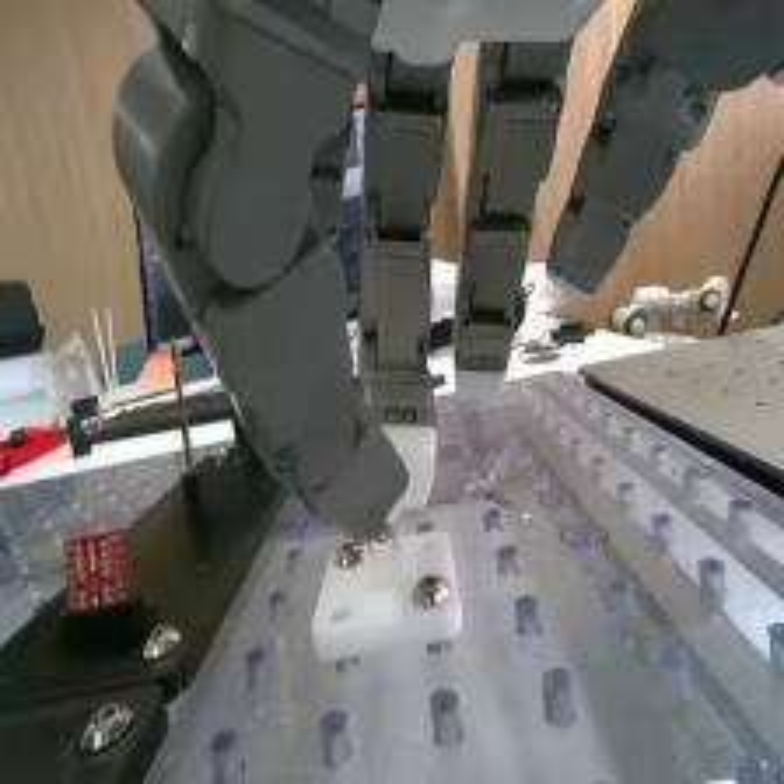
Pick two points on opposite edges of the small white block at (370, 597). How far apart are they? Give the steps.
Actual size ~ 3.9 cm
Edges: (318, 608), (455, 582)
Apparent size = sqrt((455 - 318)**2 + (608 - 582)**2) = 139 px
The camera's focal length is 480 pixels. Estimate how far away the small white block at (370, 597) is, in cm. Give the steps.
Distance from the camera = focal length * actual size / apparent size = 480 * 3.9 / 139 = 13.5 cm
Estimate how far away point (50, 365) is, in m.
1.02
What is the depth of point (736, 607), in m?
0.12
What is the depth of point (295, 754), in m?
0.10
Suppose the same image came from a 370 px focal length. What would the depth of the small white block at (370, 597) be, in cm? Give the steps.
Distance from the camera = focal length * actual size / apparent size = 370 * 3.9 / 139 = 10.4 cm
